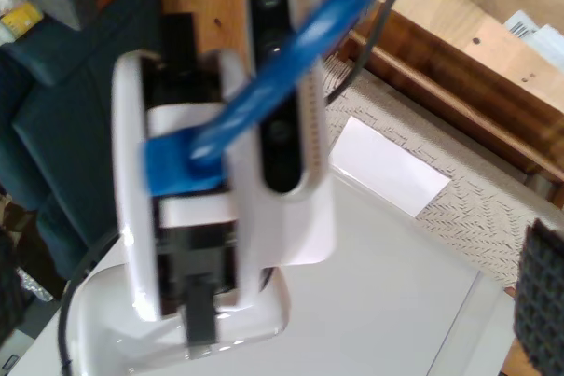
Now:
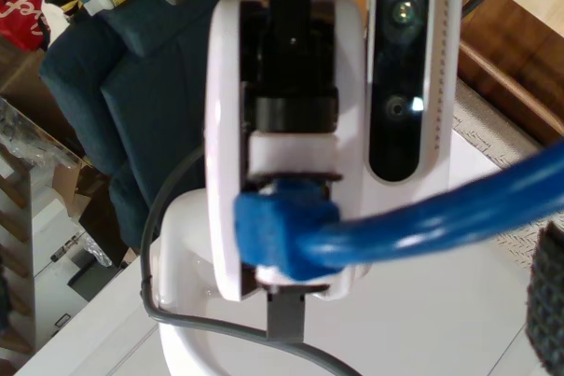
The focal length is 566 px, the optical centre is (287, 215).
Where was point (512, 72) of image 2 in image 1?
[421, 64]
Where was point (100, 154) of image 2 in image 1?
[21, 190]
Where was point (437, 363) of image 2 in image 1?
[387, 354]
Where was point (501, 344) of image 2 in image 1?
[444, 326]
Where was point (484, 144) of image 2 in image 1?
[401, 138]
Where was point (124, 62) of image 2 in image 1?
[34, 94]
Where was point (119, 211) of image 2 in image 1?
[51, 245]
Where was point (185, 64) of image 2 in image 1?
[100, 88]
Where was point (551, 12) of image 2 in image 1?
[434, 21]
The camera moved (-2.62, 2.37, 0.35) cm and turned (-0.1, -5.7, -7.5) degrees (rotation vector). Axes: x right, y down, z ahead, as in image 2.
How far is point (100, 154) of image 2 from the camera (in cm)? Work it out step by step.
Same point in image 1: (21, 190)
Lens distortion: small
Corrected for the turn = (21, 190) rotated by (0.1, 5.7, 7.5) degrees = (92, 160)
Shift in x = 92 - 100 = -8 px, too small to triangulate
Depth by eye ≈ 209.7 cm
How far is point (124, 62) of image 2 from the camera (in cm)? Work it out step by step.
Same point in image 1: (34, 94)
Lens distortion: small
Corrected for the turn = (34, 94) rotated by (0.1, 5.7, 7.5) degrees = (116, 70)
Shift in x = 116 - 124 = -8 px, too small to triangulate
Depth by eye ≈ 185.8 cm
